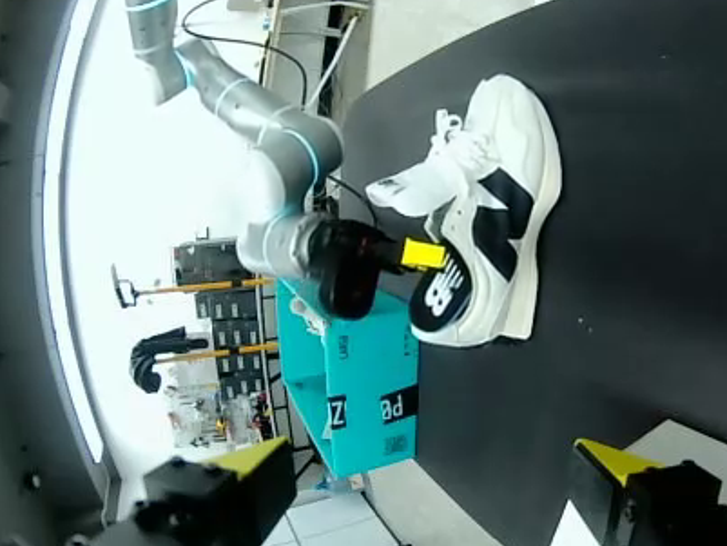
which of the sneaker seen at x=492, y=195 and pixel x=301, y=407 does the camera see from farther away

Pixel x=301, y=407 is further away.

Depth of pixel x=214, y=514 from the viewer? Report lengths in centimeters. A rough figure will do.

That's 6 centimeters.

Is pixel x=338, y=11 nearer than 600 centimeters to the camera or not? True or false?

True

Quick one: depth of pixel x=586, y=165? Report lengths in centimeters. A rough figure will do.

About 30 centimeters from the camera.

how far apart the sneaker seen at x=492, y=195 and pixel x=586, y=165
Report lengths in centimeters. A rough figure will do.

The distance is about 10 centimeters.

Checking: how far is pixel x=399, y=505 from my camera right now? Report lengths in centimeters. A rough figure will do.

Looks like 250 centimeters.

